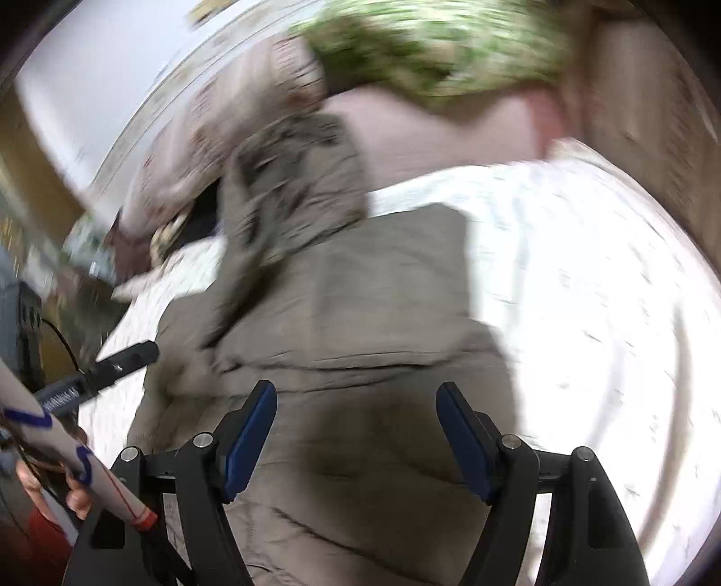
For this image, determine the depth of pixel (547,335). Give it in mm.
Looks like 212 millimetres.

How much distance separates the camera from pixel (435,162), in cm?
The depth is 44.3 centimetres.

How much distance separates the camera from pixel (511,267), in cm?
The depth is 26.9 centimetres.

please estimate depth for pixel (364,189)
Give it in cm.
That's 38.9 centimetres.

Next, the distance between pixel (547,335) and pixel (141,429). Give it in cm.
I get 53.8 centimetres.

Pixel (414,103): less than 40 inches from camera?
yes

